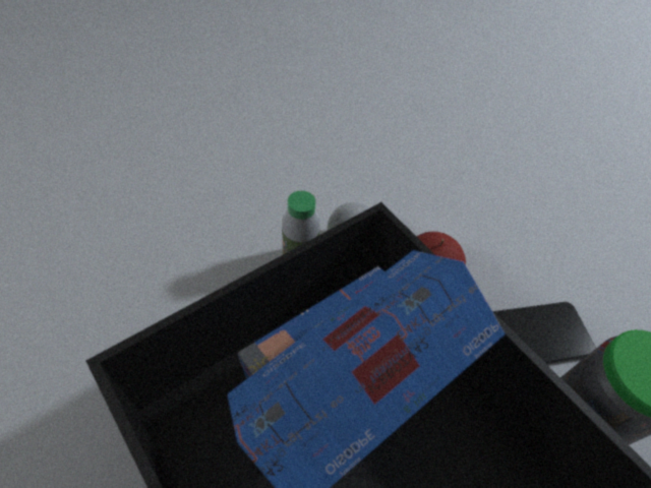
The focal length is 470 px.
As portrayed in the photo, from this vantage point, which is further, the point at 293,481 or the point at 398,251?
the point at 398,251

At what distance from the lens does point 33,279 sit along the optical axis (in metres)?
0.548

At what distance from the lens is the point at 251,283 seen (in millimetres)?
428

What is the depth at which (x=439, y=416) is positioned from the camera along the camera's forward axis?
1.560ft

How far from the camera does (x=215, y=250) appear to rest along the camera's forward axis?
0.586 metres

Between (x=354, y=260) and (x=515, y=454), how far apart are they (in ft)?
0.840

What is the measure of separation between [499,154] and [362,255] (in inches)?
13.31

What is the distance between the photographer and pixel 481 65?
0.874 meters

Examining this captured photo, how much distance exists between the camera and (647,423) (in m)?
0.374

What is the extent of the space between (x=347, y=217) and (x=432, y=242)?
10.2 cm

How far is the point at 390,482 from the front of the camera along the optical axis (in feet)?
1.433

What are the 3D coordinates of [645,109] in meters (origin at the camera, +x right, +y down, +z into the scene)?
(0.582, -0.245, 0.828)

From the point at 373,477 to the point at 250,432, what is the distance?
0.205 metres

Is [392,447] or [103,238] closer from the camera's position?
[392,447]

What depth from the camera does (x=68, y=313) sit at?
526mm

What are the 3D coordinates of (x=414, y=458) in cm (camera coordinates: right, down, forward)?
(8.6, 20.6, 45.0)

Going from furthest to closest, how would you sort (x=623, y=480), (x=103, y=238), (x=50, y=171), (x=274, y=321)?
(x=50, y=171) → (x=103, y=238) → (x=274, y=321) → (x=623, y=480)
